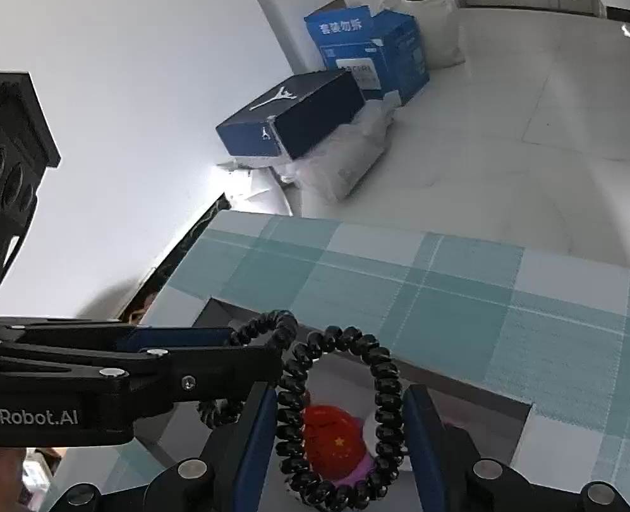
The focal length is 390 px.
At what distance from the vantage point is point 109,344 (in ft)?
0.51

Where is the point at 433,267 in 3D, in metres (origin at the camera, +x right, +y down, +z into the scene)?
(0.077, 0.007, 0.246)

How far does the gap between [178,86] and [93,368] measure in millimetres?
1030

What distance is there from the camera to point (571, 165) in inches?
31.63

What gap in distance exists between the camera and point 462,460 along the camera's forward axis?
7.4cm

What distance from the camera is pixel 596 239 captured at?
65.1 centimetres

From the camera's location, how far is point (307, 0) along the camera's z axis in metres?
1.18

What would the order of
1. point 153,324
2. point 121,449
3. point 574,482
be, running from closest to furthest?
point 574,482
point 121,449
point 153,324

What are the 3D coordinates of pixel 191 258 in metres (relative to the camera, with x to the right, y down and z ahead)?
(-0.118, 0.001, 0.359)

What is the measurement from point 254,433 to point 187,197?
104.9cm

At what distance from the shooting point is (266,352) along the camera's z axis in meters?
0.14

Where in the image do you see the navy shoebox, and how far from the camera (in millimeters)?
(291, 113), 916 millimeters

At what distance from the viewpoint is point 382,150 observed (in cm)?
105.1

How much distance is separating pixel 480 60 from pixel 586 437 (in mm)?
1547

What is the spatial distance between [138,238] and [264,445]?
995mm

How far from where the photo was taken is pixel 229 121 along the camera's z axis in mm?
1044

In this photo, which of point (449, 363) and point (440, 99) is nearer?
point (449, 363)

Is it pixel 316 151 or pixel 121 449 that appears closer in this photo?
pixel 121 449
